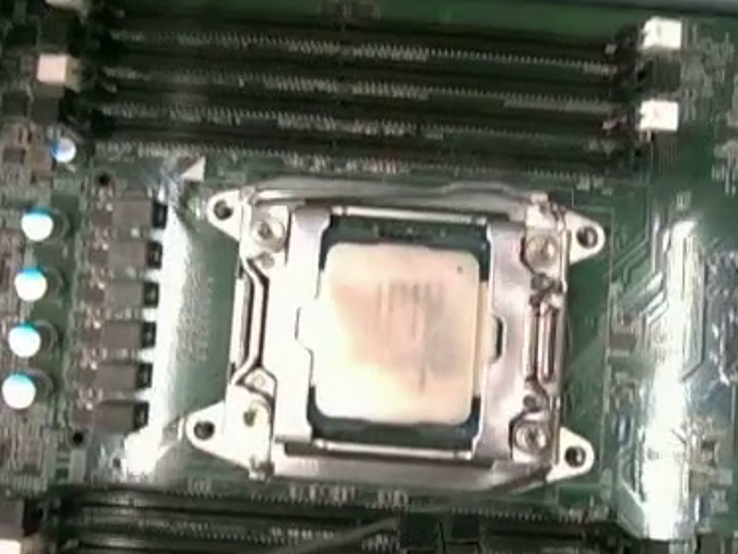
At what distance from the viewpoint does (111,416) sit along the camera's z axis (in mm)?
196

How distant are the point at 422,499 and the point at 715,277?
0.095 metres

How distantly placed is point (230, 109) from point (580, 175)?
93 mm

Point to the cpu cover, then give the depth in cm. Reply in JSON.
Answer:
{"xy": [541, 341], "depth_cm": 19.5}

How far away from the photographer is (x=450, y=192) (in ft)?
0.659

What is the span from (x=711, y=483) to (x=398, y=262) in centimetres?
9.8

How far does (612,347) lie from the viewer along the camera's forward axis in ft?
0.659

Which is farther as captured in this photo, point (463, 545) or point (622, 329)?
point (622, 329)

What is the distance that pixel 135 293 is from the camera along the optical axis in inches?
7.75

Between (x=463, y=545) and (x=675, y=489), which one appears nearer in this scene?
(x=463, y=545)

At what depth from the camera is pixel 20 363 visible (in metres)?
0.202

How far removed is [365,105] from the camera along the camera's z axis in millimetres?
202

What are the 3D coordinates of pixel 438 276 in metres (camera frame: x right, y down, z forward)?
(0.017, 0.000, 0.194)

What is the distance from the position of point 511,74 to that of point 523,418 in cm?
8.8

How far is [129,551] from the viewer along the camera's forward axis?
0.649ft

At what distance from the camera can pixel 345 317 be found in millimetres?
195

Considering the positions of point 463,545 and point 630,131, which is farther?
point 630,131

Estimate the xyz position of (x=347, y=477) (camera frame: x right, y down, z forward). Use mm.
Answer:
(-5, 50, 199)

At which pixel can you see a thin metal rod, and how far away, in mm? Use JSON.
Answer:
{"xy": [299, 551], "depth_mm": 198}
